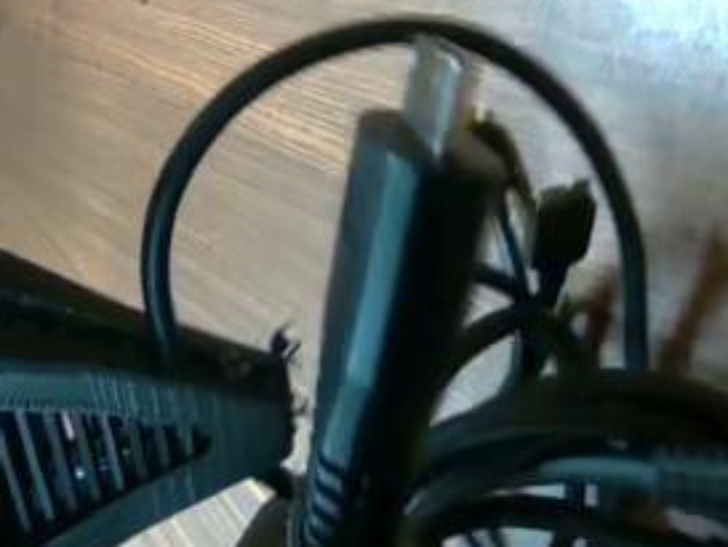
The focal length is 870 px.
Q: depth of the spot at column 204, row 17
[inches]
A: approx. 14.9 inches
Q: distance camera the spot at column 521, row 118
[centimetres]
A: approx. 23.6 centimetres
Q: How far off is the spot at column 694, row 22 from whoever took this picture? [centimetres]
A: approx. 19.4 centimetres
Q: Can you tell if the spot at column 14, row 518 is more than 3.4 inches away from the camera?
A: yes
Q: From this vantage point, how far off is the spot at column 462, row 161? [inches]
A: approx. 2.4 inches
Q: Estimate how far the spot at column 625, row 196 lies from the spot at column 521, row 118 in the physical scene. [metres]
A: approx. 0.043 metres
